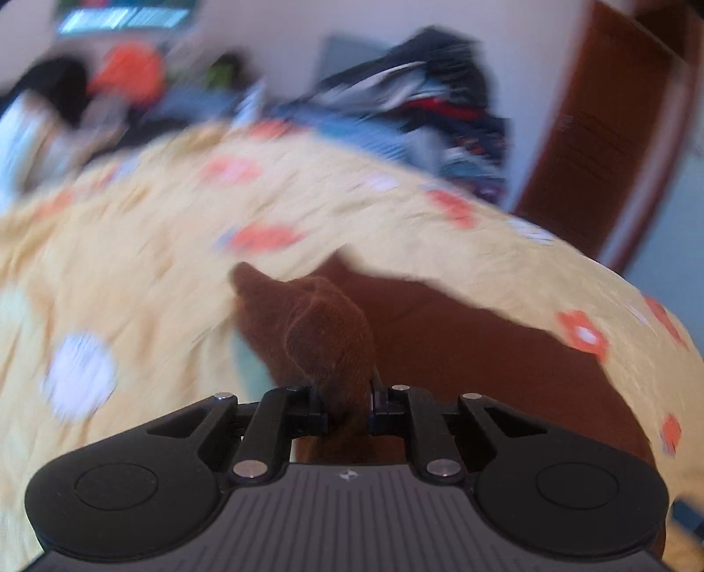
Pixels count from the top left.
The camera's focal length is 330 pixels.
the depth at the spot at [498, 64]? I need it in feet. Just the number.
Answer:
5.5
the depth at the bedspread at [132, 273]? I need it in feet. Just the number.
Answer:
0.8
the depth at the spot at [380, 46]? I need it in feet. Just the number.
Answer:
6.1
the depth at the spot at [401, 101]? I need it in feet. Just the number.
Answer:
5.1
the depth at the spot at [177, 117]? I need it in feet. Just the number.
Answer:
1.9
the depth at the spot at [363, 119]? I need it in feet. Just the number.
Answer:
5.6
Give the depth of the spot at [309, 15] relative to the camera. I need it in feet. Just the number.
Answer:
6.0
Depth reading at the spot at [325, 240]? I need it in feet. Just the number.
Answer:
1.2
